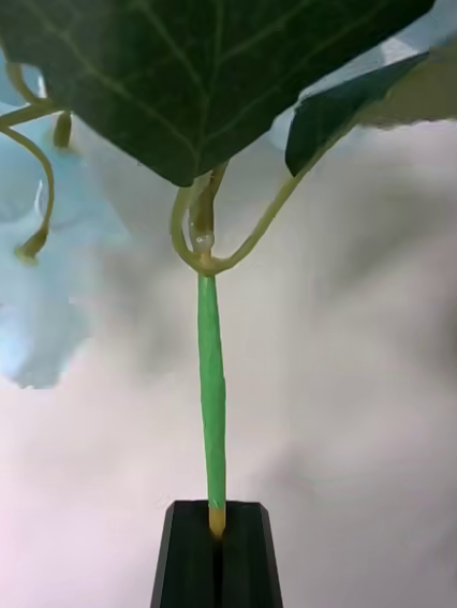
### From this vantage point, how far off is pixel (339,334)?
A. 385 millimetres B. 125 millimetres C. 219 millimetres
C. 219 millimetres

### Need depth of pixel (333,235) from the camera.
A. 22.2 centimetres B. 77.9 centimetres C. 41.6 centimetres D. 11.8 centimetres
A. 22.2 centimetres

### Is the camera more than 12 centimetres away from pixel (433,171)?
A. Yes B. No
A. Yes

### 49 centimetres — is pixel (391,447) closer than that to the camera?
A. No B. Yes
B. Yes

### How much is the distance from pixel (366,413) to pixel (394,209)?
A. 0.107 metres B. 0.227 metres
A. 0.107 metres

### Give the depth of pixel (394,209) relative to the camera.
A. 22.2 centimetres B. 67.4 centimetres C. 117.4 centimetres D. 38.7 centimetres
A. 22.2 centimetres

